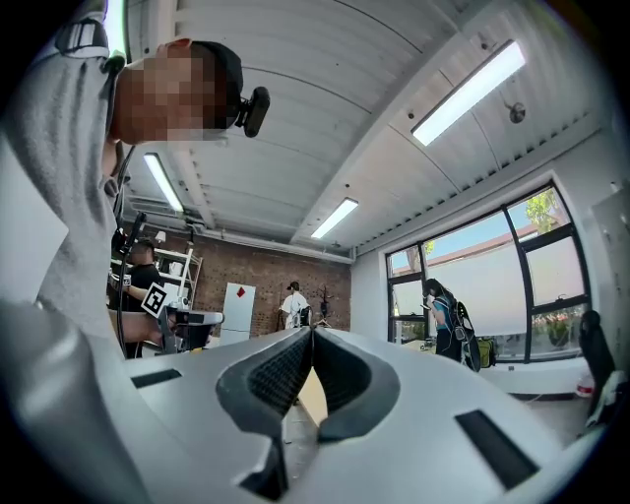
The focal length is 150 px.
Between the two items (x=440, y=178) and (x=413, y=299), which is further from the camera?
(x=413, y=299)

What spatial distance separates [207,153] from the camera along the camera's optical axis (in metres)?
1.429

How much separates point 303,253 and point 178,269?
104.46 inches

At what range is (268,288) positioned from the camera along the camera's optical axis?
3292mm

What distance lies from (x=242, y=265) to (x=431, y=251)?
13.278ft

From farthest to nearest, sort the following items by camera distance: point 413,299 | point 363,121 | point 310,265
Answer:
point 310,265 → point 413,299 → point 363,121

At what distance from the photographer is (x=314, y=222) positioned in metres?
3.029

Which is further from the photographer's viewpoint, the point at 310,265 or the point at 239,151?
the point at 310,265

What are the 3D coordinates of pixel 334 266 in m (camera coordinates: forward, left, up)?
(4.134, -0.548, -0.306)

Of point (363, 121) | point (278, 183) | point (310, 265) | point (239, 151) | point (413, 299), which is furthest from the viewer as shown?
point (310, 265)

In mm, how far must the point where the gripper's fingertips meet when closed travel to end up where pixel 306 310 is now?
2774

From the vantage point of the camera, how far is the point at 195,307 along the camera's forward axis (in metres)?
2.543

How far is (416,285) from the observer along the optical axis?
2645 mm

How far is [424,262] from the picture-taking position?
100.84 inches

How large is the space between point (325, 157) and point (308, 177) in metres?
0.385

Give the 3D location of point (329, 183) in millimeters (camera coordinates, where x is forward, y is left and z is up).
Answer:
(1718, -179, 887)

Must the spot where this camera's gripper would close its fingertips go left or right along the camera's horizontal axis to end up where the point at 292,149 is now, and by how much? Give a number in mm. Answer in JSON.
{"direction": "left", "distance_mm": 243}

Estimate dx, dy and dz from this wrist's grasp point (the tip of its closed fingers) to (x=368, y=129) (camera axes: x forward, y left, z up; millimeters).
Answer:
(935, -486, 1174)

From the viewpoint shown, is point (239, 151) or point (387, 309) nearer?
point (239, 151)

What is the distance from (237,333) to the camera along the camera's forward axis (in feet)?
7.559

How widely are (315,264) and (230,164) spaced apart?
292.8 cm

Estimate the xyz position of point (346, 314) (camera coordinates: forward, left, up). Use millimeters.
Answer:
(3882, -861, -1627)

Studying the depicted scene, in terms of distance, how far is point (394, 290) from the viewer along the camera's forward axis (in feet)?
10.370

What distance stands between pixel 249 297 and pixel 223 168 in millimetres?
2164

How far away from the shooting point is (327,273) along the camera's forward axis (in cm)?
399.4

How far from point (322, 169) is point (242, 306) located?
8.437 ft

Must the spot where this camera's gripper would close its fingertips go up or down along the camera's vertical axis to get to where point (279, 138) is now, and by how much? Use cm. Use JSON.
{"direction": "up", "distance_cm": 132.7}
